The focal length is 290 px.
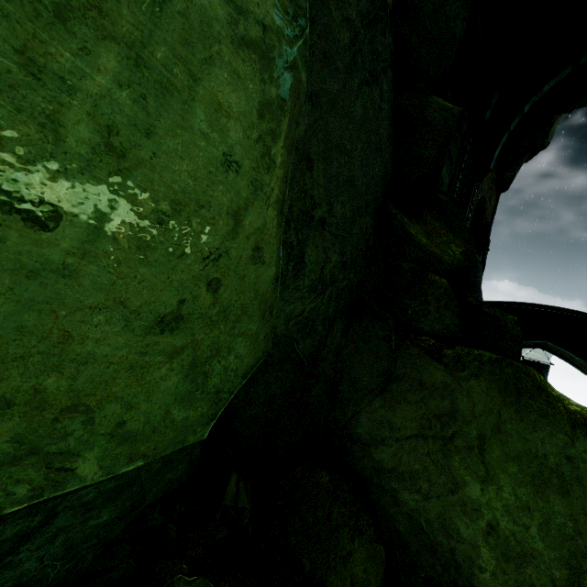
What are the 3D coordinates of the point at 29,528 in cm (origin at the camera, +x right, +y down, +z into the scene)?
(-166, 148, 185)

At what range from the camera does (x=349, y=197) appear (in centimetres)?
393

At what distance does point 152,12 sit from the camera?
1090 millimetres

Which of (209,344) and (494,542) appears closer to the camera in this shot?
(209,344)

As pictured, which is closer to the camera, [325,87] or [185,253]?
[185,253]

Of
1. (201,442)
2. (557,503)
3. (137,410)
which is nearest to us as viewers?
(137,410)

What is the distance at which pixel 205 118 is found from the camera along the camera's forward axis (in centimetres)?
133

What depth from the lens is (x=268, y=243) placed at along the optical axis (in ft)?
6.30

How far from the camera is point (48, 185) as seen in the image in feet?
3.36

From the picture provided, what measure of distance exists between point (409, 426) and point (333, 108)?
12.5 ft

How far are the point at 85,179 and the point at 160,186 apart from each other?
0.27m

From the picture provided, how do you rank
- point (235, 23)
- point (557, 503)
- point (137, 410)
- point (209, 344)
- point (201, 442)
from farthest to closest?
point (557, 503) → point (201, 442) → point (209, 344) → point (137, 410) → point (235, 23)

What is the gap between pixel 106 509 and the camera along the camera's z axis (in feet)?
7.37

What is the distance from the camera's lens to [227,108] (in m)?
1.39

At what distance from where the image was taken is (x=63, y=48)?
3.12ft

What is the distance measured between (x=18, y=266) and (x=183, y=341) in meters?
0.81

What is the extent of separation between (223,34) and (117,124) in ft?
2.06

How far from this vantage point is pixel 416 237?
538cm

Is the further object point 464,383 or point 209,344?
point 464,383

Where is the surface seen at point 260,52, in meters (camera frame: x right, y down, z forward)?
(-0.16, -1.18, 1.43)

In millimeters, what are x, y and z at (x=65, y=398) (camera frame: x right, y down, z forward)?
(-1045, 482, 1346)

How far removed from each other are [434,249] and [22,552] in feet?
20.5

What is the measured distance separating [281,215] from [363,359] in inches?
105
